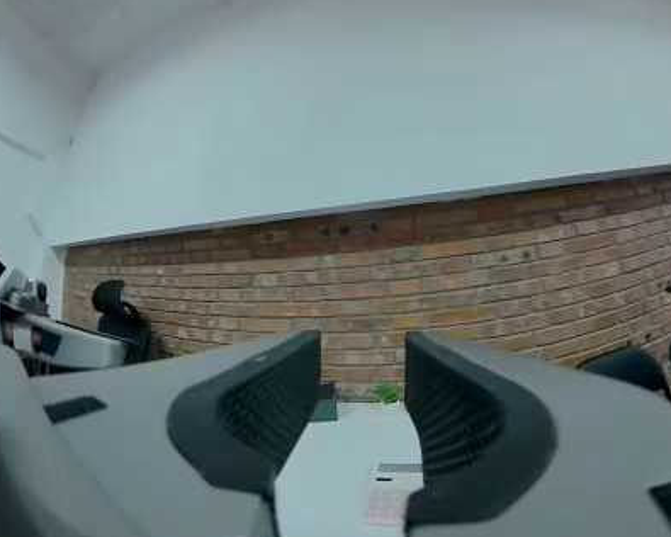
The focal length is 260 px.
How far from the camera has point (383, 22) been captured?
88.0 centimetres

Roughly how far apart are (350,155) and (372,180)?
0.448ft

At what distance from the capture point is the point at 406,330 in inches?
36.00

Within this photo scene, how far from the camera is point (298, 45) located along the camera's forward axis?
39.23 inches

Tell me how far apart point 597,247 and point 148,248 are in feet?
7.125

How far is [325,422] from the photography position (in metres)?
0.800

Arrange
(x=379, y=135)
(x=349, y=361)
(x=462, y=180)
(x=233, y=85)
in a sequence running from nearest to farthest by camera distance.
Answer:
(x=462, y=180)
(x=379, y=135)
(x=349, y=361)
(x=233, y=85)

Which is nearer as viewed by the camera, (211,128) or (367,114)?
(367,114)

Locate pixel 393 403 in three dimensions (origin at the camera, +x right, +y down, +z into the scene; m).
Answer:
(0.172, 0.434, 0.793)

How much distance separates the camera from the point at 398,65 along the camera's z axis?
841mm

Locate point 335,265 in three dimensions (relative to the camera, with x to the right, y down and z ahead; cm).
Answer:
(-0.1, -0.9, 101.1)

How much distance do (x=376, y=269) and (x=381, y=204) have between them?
0.246 m

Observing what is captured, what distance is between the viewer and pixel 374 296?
0.958 m

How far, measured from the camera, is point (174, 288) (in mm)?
1256

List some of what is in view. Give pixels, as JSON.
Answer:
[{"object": "calculator", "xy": [383, 500]}]

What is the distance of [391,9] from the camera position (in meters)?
0.874

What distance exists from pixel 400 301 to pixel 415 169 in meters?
0.477

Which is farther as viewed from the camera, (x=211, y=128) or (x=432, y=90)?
(x=211, y=128)
